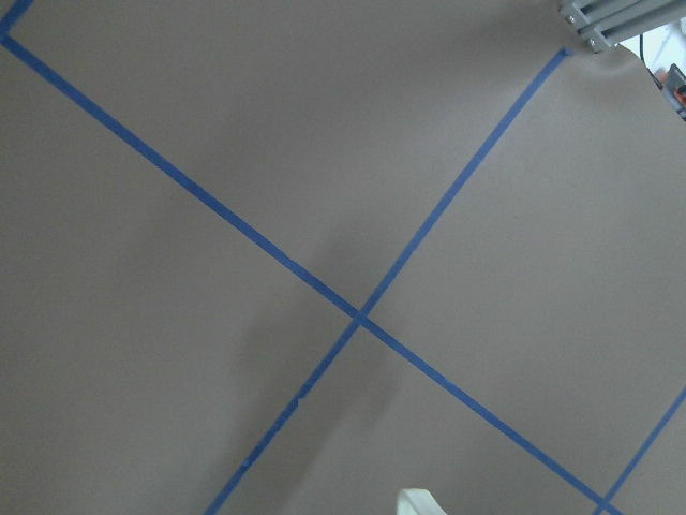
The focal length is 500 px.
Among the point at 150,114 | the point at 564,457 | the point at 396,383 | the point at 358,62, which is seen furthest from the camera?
the point at 564,457

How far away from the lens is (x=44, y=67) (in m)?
0.421

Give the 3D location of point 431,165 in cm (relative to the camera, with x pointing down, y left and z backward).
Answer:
(-9.6, -8.9, -50.7)

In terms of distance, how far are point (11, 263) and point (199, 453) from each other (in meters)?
0.246

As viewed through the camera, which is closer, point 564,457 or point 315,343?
point 315,343

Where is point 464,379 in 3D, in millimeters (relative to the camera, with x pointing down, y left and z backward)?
(130, -132, -544)

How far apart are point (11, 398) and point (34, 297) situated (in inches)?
3.73

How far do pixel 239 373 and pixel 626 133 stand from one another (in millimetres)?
488

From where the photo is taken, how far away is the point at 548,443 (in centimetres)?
57.8

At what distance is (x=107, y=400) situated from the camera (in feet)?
1.528

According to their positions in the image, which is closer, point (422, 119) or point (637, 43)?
point (422, 119)

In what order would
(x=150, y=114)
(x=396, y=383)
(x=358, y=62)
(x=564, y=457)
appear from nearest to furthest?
1. (x=150, y=114)
2. (x=358, y=62)
3. (x=396, y=383)
4. (x=564, y=457)

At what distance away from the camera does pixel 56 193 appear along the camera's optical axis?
435 mm

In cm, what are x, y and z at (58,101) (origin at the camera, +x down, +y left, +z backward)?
(-13.7, 24.5, -42.7)

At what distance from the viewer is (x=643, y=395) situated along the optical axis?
0.599 m

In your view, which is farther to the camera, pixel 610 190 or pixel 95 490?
pixel 610 190

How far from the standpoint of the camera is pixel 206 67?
0.449 m

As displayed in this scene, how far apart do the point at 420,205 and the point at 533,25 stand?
218 mm

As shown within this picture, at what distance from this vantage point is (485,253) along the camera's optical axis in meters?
0.531

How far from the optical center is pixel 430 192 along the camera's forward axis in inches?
20.07

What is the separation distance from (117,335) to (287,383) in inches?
6.59

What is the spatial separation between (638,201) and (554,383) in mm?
228

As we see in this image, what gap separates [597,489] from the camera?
1.973 feet
